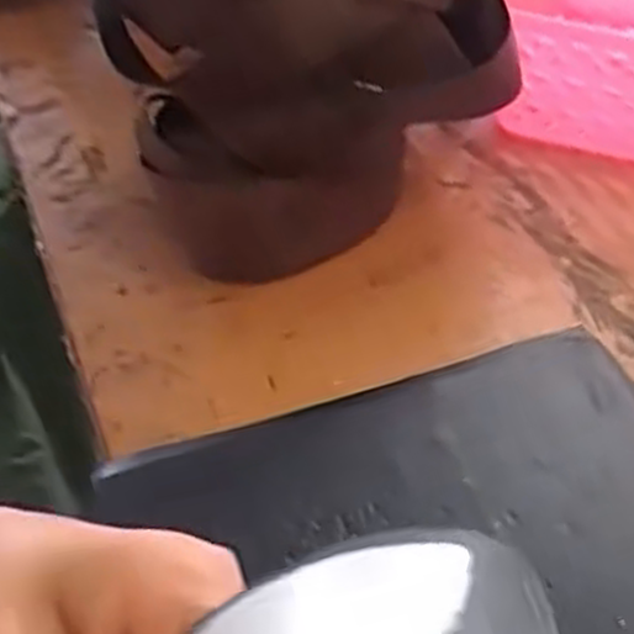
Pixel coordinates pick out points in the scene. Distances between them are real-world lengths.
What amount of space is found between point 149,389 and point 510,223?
0.287 metres

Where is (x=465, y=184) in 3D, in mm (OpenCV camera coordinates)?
(116, -101, 765)

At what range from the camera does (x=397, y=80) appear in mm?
645

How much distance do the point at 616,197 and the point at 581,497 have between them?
1.102 feet

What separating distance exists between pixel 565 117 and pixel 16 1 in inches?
19.69

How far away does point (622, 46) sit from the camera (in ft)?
2.274

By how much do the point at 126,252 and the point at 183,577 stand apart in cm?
52.2

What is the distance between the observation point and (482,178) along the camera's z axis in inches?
30.28

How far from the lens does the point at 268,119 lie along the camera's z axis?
66.6cm

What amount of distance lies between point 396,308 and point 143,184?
218 millimetres

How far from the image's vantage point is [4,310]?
3.114 ft

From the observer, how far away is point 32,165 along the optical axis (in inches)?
31.90

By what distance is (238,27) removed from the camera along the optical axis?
622 mm

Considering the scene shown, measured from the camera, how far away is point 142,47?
702mm

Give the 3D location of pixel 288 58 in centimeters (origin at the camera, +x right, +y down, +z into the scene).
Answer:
(-1.3, -15.2, 63.1)

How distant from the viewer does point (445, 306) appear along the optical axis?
682 millimetres

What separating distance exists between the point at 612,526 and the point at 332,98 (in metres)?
0.320

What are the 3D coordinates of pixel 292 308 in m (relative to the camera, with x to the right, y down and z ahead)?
(-0.013, -0.004, 0.666)
